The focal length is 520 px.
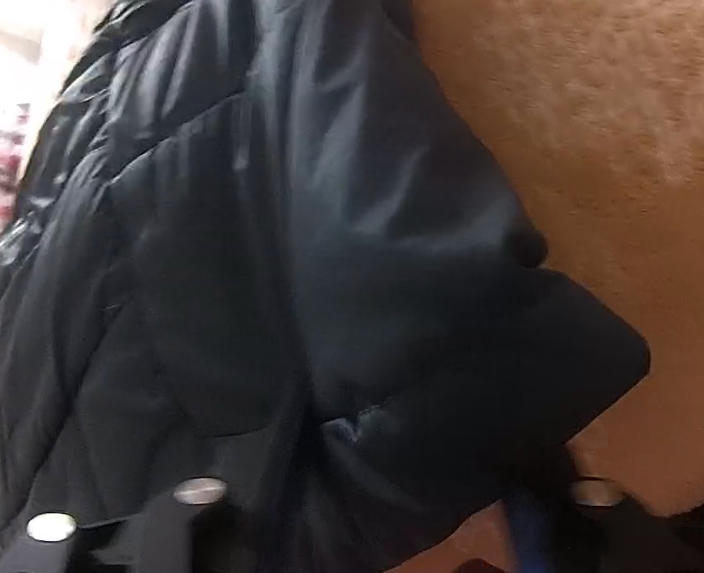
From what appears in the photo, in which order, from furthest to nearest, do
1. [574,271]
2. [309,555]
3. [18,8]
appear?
[18,8]
[574,271]
[309,555]

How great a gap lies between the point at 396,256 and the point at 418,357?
0.71 inches

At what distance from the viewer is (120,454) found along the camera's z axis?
0.151m

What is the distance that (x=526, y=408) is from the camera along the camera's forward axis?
85 mm

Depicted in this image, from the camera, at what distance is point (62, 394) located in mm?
168

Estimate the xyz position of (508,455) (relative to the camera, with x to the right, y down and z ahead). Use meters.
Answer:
(0.028, 0.031, 0.088)

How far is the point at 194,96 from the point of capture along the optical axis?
155mm

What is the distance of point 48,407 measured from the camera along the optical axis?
0.170m

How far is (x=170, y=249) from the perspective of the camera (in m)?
0.151

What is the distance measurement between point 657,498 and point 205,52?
0.187 m

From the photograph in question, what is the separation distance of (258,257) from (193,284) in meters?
0.024

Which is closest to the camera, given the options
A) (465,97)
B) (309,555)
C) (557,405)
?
(557,405)

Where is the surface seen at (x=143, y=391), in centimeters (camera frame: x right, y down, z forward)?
(-6.6, 3.3, 15.2)

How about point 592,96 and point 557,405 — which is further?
point 592,96

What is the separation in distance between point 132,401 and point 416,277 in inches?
4.35

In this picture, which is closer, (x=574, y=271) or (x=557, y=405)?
(x=557, y=405)

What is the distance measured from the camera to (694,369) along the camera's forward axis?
0.337 ft

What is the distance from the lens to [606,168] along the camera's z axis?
0.400 feet

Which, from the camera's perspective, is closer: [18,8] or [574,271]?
[574,271]

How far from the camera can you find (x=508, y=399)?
0.086 metres

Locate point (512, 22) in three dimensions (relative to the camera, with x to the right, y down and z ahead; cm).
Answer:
(5.0, -8.4, 14.4)

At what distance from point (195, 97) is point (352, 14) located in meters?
0.064
